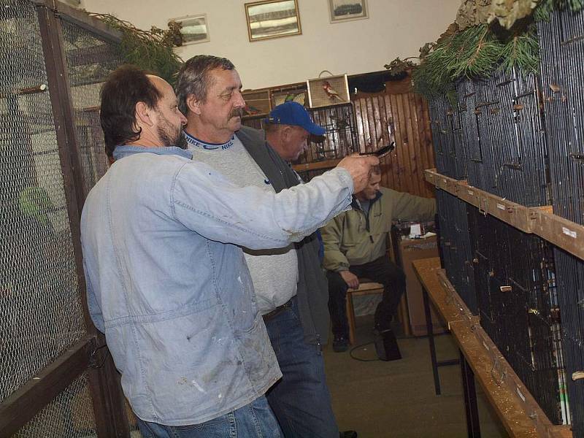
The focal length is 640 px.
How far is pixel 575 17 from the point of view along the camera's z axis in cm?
125

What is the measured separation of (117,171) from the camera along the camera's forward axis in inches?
65.6

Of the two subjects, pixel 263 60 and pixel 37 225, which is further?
pixel 263 60

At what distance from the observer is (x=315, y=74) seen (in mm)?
6922

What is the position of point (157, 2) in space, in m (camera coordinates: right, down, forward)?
(-1.44, -2.32, 6.82)

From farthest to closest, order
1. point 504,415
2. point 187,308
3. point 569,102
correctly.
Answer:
point 504,415 > point 187,308 > point 569,102

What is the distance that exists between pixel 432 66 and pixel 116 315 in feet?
5.55

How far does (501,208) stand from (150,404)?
1.17 metres

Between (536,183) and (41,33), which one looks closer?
(536,183)

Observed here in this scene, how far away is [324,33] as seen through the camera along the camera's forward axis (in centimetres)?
686

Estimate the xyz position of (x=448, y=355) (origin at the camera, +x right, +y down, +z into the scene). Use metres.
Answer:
(1.28, 1.12, 5.23)

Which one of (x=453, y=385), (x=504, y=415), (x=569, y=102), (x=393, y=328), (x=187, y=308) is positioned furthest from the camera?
(x=393, y=328)

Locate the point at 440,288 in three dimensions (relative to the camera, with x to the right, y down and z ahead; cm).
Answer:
(89, 42, 384)

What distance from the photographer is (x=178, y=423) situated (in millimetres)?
1644

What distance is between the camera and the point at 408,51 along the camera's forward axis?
6809mm

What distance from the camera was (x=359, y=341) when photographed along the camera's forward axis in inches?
237

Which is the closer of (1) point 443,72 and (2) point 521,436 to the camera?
(2) point 521,436

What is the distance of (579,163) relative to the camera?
1.35 m

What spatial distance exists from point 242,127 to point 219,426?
4.69ft

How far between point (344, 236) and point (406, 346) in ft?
3.73

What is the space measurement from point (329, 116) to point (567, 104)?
579 cm

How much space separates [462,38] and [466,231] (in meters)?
1.14

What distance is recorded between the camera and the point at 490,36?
5.83 ft
